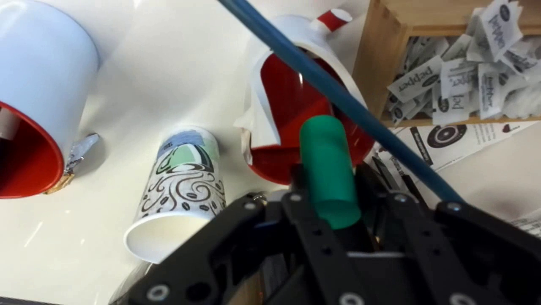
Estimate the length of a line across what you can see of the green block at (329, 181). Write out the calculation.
True size: about 6.6 cm
Endpoints: (317, 115), (339, 229)
Apparent size = sqrt((339 - 317)^2 + (229 - 115)^2) = 116 px
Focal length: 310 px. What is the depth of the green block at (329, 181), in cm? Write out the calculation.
Distance = focal length * true size / apparent size = 310 * 6.6 / 116 = 17.6 cm
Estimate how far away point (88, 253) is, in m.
0.49
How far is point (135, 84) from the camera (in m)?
0.28
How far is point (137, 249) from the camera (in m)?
0.27
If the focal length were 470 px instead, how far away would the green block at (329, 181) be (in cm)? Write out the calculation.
Distance = focal length * true size / apparent size = 470 * 6.6 / 116 = 26.7 cm
